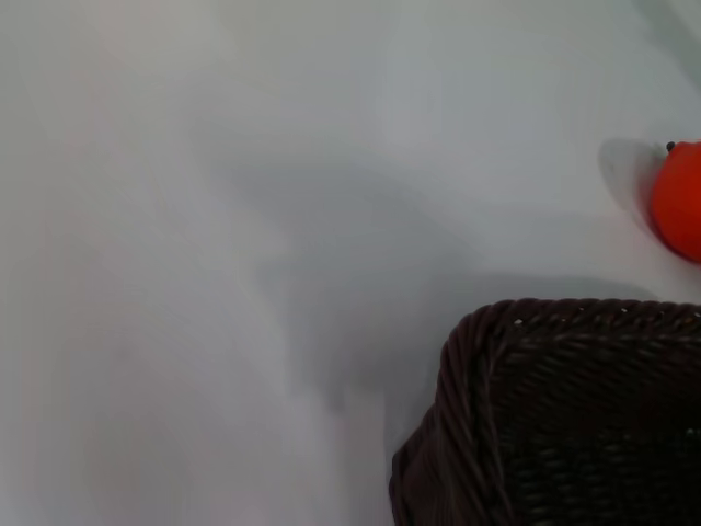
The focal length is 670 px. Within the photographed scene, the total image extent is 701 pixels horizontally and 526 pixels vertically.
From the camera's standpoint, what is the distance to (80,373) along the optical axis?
10.63 inches

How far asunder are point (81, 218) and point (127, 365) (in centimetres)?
7.1

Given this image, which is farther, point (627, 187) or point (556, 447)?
point (627, 187)

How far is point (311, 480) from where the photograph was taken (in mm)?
283

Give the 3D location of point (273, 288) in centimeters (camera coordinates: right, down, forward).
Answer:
(-3.3, 1.1, 31.5)

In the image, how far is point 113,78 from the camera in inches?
13.26

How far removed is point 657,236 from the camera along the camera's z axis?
0.433 meters

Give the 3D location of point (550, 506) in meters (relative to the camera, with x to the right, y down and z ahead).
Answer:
(0.099, 0.115, 0.321)

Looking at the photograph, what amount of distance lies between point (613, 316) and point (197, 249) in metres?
0.191

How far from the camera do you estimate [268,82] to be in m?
0.373

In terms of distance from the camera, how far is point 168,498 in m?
0.261

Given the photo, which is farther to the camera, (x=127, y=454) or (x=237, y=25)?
(x=237, y=25)

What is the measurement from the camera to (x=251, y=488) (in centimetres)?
27.3

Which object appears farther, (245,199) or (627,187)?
(627,187)

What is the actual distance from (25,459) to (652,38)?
531mm

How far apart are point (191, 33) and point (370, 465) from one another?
0.810ft

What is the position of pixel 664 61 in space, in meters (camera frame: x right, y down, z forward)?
(0.253, -0.161, 0.531)

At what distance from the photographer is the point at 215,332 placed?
29.6 centimetres

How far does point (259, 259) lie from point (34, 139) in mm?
115

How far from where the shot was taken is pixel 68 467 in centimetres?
25.4

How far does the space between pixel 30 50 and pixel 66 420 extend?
18.3 cm
